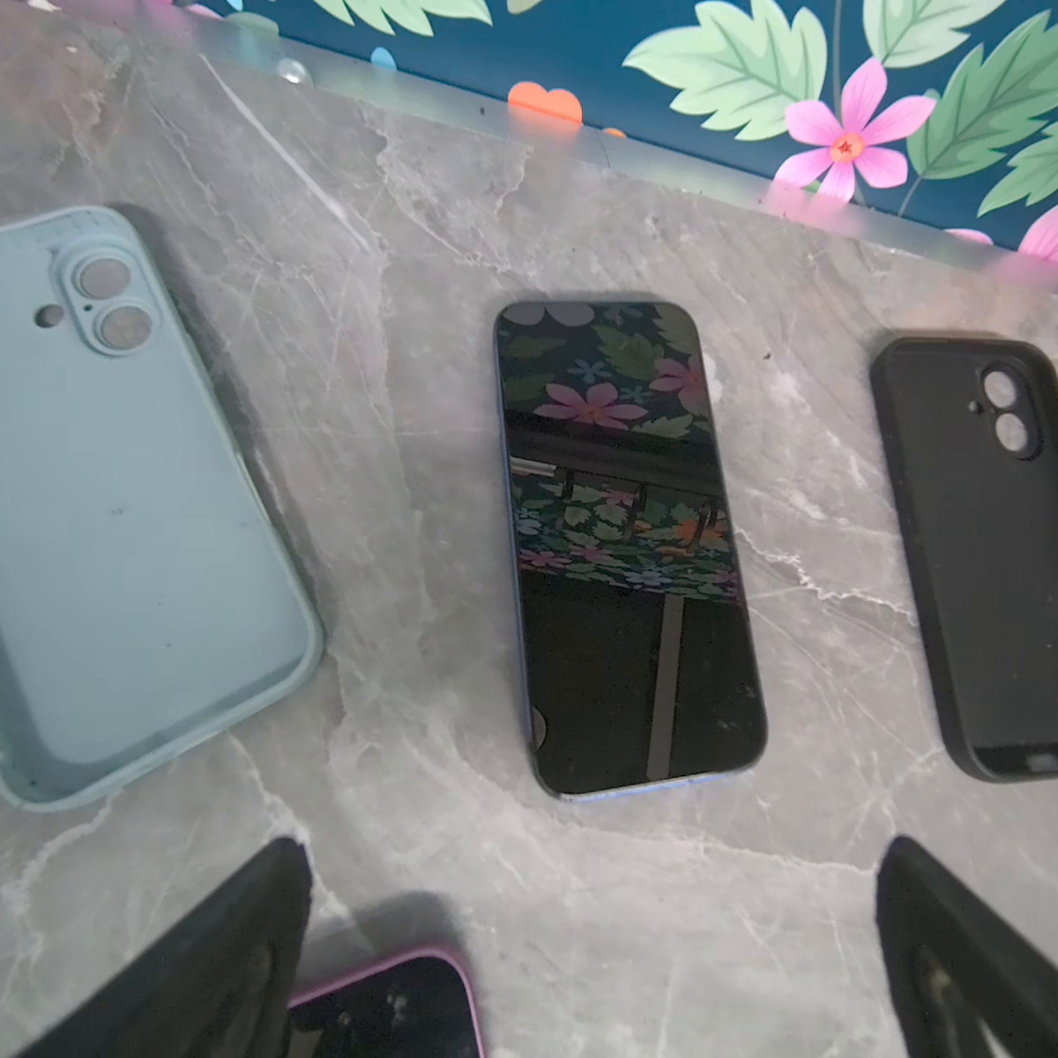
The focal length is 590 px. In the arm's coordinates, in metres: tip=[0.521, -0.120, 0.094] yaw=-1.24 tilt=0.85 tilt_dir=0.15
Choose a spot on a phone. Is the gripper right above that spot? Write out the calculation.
Phone: at (640, 681)
Where the gripper would land: (537, 835)
Error right in the image ~ 0.029 m
Error up in the image ~ 0.039 m
Image right, in the arm's axes = (cos(yaw), sin(yaw)) = (cos(-1.24), sin(-1.24)) = (0.325, -0.946)
Image up, in the arm's axes = (-sin(yaw), cos(yaw)) = (0.946, 0.325)
Move = error right * image right + error up * image up = 0.029 * (0.325, -0.946) + 0.039 * (0.946, 0.325) = (0.046, -0.015) m
Target = tip + move = (0.521, -0.120) + (0.046, -0.015) = (0.567, -0.135) m
Length of the move = sqrt(0.046**2 + (-0.015)**2) = 0.048 m
Lined up (within 0.02 m)? 0.048 >= 0.02, so no
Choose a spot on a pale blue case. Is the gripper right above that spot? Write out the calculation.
Pale blue case: at (122, 611)
Where the gripper would land: (537, 835)
Error right in the image ~ -0.113 m
Error up in the image ~ 0.055 m
Image right, in the arm's axes = (cos(yaw), sin(yaw)) = (cos(-1.24), sin(-1.24)) = (0.325, -0.946)
Image up, in the arm's axes = (-sin(yaw), cos(yaw)) = (0.946, 0.325)
Move = error right * image right + error up * image up = -0.113 * (0.325, -0.946) + 0.055 * (0.946, 0.325) = (0.015, 0.125) m
Target = tip + move = (0.521, -0.120) + (0.015, 0.125) = (0.536, 0.005) m
Length of the move = sqrt(0.015**2 + 0.125**2) = 0.126 m
Lined up (within 0.02 m)? 0.126 >= 0.02, so no
